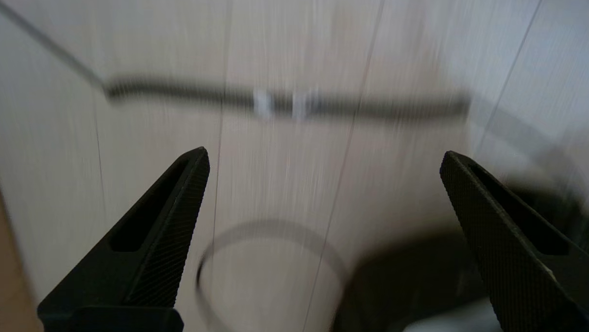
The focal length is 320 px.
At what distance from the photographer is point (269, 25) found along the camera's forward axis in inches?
14.63

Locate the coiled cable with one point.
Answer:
(289, 101)

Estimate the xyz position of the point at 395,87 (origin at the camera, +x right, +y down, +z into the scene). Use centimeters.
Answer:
(12.6, -9.8, 39.4)

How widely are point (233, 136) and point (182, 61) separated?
0.11m

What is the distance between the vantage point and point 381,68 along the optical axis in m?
0.39

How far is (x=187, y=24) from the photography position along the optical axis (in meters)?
0.38

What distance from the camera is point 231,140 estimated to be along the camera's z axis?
0.43 meters

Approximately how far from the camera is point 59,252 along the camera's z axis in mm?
540

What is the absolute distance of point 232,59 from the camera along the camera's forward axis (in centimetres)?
39.0

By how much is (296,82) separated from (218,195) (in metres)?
0.20

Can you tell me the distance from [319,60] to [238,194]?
0.726ft

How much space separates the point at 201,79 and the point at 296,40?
0.13 meters

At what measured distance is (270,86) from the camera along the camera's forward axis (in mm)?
399

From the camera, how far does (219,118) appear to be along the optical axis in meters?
0.42

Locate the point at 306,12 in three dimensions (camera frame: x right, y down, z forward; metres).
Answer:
(0.014, -0.176, 0.366)
